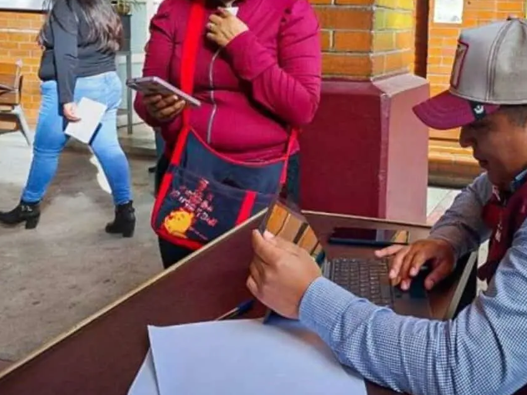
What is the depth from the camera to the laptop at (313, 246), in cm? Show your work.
Opposite edges: (258, 230), (408, 231)
Physical span across the view ≈ 27.0 cm
Span in pixels = √((408 - 258)² + (231 - 230)²) = 150 px
Focal length ≈ 740 px
Distance = focal length × physical span / span in pixels = 740 × 27.0 / 150 = 133.2 cm
